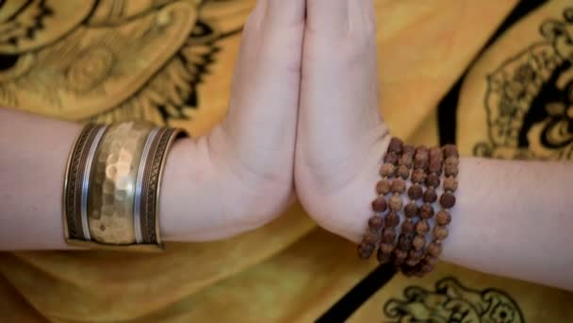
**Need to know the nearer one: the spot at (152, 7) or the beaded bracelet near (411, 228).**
Closer: the beaded bracelet near (411, 228)

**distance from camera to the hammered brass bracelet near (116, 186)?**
I'd estimate 16.8 inches.

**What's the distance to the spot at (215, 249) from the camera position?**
Roughly 18.5 inches.

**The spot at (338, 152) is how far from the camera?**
16.6 inches from the camera.

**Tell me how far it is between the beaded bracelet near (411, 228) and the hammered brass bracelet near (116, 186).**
Looks like 5.9 inches.

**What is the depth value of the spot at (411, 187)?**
16.5 inches, roughly.

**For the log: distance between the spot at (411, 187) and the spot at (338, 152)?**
Somewhere around 1.6 inches.

